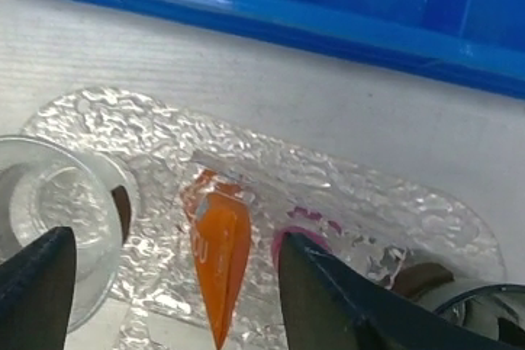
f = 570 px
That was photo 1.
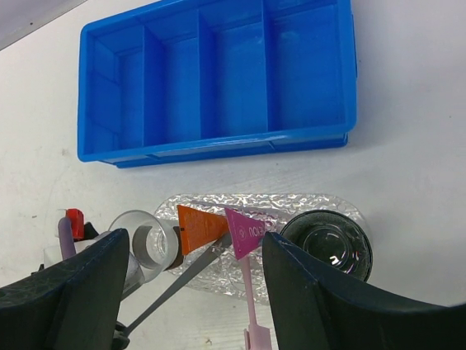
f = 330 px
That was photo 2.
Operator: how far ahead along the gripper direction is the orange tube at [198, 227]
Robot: 0.101m
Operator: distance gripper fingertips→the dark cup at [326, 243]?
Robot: 0.257m
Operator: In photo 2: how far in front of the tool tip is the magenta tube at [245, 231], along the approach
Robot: 0.087m
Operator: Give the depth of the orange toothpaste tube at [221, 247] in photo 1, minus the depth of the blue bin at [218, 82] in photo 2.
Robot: -0.254m
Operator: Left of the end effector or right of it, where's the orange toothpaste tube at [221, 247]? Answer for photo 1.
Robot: right
